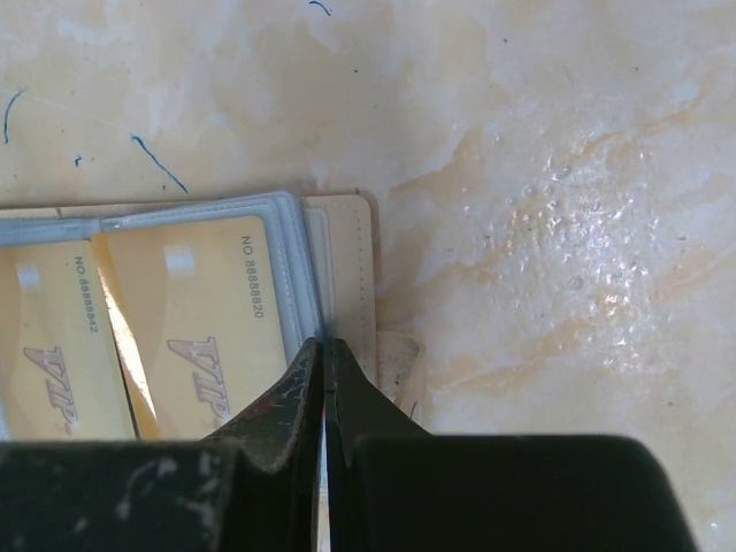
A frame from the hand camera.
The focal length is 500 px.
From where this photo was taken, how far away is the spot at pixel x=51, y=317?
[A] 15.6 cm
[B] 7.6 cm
A
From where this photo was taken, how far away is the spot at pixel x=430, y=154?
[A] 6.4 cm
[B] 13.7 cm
B
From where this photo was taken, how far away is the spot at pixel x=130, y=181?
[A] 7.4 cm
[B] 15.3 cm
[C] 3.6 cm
B
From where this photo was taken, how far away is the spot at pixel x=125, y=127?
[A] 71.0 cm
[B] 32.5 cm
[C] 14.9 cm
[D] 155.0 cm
C
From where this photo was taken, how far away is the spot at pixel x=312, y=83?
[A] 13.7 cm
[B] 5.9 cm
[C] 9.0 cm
A
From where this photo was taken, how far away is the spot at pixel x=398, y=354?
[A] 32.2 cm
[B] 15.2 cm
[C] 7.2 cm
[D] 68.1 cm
B
